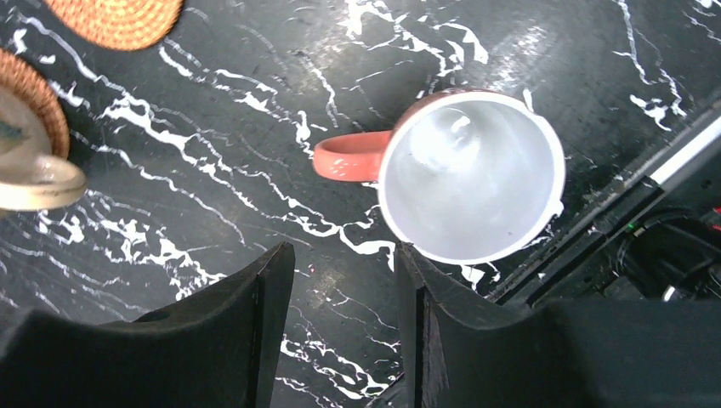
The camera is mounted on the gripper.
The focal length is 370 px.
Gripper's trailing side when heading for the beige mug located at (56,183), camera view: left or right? Right.
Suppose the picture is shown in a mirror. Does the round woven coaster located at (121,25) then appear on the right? Yes.
